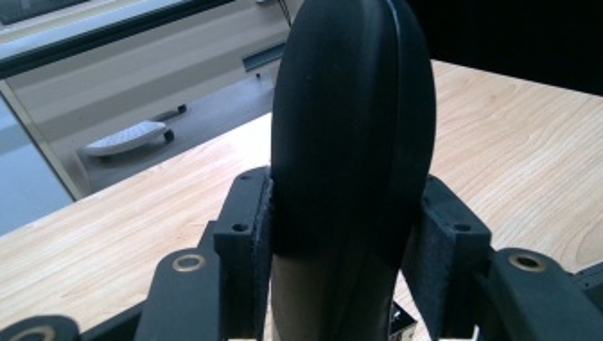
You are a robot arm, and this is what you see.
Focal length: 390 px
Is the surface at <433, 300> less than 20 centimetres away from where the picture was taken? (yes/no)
yes

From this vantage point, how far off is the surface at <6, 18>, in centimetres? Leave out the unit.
127.6

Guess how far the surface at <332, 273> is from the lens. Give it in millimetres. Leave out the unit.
84

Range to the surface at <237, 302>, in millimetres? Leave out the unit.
77

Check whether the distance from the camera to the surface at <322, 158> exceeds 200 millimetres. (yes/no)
no

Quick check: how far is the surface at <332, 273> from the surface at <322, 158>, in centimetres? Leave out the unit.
2.5

